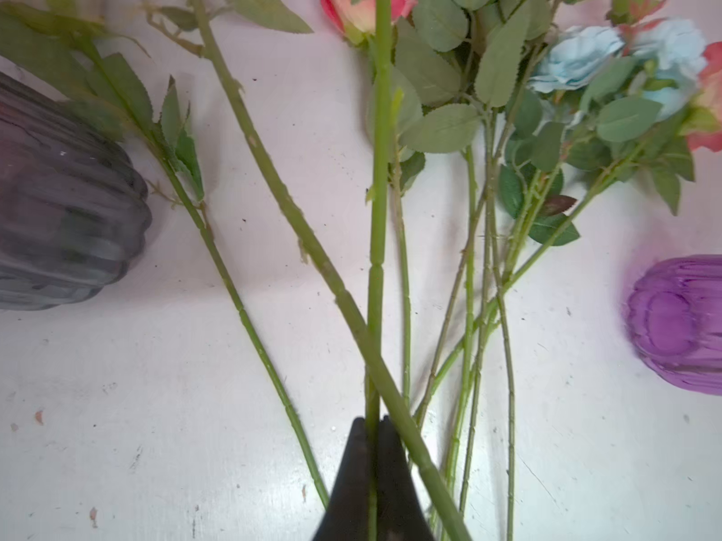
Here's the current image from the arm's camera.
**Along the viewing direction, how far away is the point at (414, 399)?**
Close to 8.8 in.

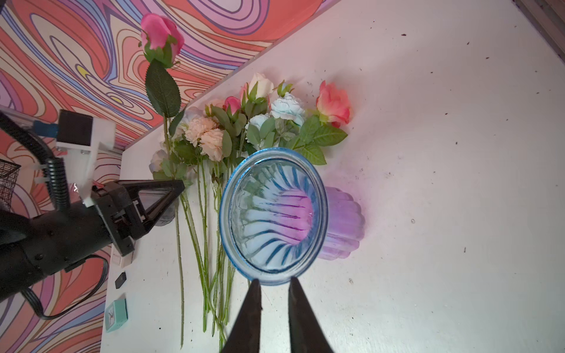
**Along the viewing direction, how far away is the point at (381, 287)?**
Close to 11.3 in.

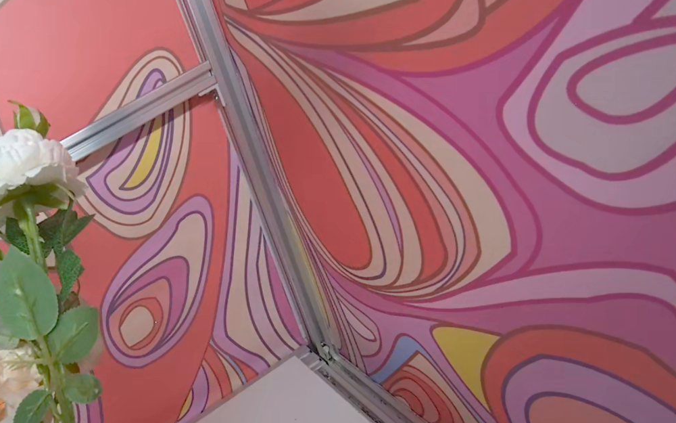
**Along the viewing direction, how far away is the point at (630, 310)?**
Close to 13.3 in.

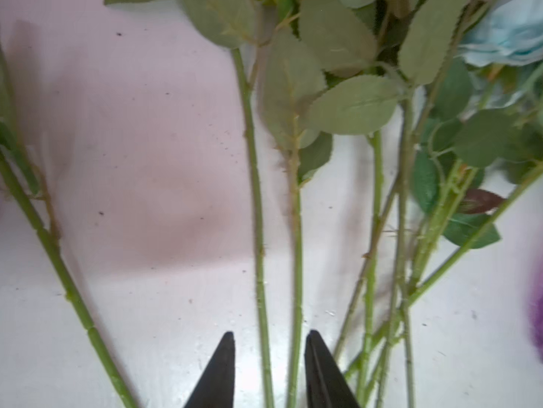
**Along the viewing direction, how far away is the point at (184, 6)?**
Close to 5.8 in.

